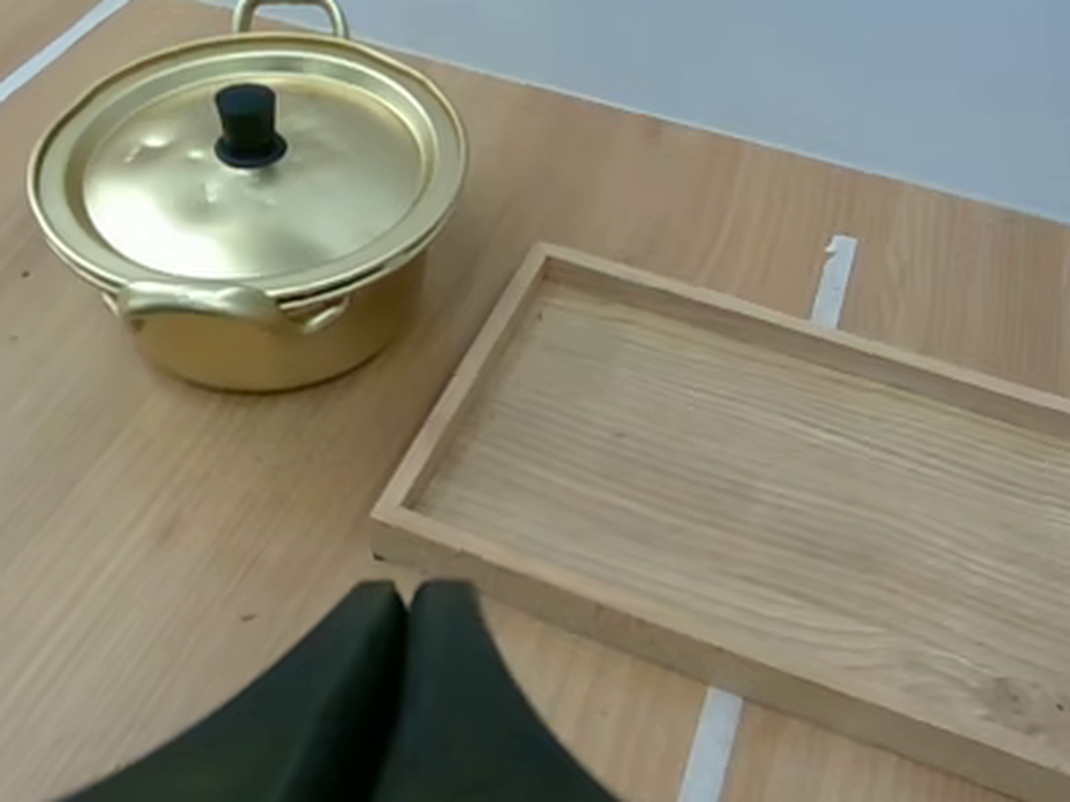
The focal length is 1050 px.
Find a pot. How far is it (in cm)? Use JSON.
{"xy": [250, 188], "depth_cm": 38.0}
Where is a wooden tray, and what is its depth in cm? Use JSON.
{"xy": [879, 540], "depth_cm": 37.9}
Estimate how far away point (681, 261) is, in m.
0.480
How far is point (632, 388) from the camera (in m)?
0.416
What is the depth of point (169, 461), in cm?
38.6
